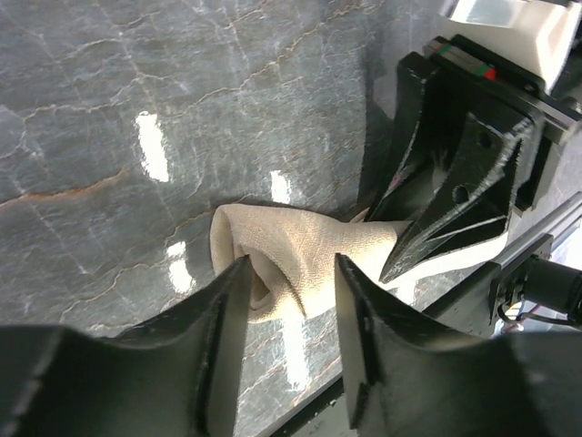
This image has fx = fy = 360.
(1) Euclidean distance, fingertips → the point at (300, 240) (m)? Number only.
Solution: 0.026
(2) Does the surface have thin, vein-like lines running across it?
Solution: Yes, it does.
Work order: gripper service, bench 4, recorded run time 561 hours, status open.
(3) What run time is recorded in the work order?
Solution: The recorded run time is 561 hours.
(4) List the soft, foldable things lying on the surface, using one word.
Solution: Cloth
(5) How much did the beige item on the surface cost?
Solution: The photo doesn't show what it cost, so I can't tell.
